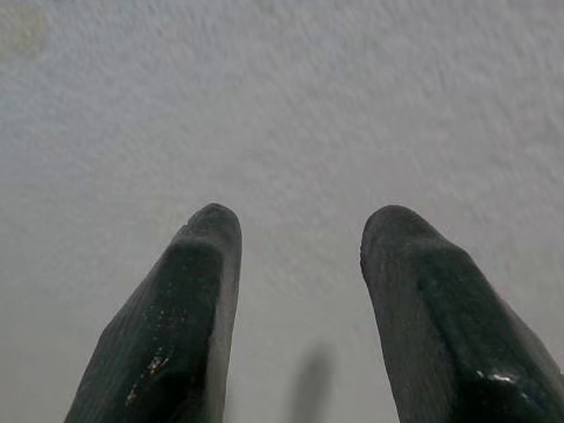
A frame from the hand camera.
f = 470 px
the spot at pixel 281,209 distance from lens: 165 millimeters
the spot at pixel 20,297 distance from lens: 290 millimeters
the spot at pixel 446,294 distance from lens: 69 millimeters
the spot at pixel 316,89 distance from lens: 136 millimeters
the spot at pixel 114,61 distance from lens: 160 millimeters
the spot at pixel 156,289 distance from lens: 67 millimeters
